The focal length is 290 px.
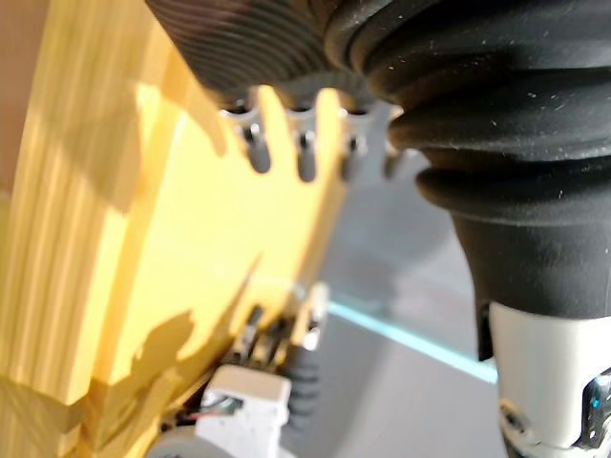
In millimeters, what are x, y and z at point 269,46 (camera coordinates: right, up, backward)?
(-12, 54, -81)

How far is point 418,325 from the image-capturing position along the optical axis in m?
0.728

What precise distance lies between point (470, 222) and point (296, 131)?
0.108 metres

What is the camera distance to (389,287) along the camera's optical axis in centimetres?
73.3

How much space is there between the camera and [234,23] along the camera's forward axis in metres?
0.075

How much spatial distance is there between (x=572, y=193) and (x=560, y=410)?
4.2cm

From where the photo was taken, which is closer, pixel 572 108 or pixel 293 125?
pixel 572 108

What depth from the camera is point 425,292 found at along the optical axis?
715mm

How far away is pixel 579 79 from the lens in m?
0.040

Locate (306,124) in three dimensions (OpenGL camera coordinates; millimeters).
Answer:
(-3, 54, -138)

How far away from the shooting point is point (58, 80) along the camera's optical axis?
0.101 meters

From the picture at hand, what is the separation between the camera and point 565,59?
40mm

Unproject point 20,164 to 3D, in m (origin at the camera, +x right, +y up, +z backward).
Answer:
(-0.113, 0.028, -0.111)

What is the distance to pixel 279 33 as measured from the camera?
0.076 m

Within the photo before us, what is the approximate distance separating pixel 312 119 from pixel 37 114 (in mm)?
106

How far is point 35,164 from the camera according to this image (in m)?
0.109

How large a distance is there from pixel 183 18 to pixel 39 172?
8.4 centimetres

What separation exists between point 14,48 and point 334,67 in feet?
0.387

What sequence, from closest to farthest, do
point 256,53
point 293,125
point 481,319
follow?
1. point 481,319
2. point 256,53
3. point 293,125

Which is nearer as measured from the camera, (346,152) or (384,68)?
(384,68)

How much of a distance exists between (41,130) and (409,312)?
746 mm

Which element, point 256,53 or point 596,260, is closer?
point 596,260

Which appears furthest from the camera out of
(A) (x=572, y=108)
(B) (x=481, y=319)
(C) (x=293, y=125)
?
(C) (x=293, y=125)
